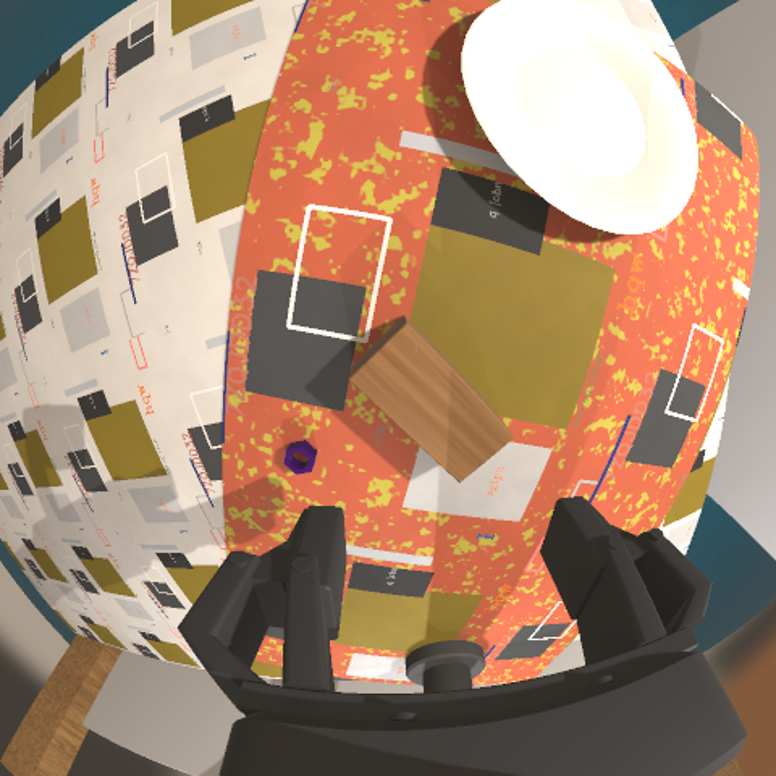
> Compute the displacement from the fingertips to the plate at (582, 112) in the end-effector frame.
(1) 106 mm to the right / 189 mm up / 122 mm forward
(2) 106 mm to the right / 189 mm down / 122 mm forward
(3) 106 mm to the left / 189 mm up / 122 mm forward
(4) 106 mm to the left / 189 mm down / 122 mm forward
1
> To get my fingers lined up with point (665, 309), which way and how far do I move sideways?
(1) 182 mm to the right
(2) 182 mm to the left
1
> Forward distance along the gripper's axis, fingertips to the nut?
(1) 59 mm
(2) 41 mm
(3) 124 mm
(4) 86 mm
3
